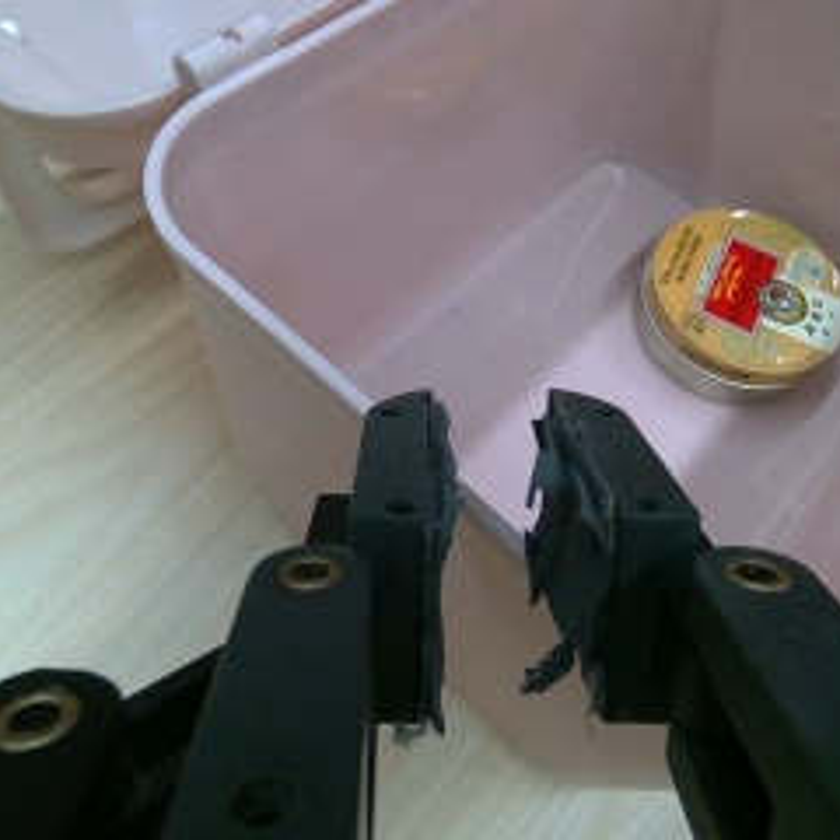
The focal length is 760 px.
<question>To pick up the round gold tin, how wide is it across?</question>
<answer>That'd be about 67mm.</answer>
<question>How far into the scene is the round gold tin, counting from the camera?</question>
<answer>Approximately 259mm.</answer>
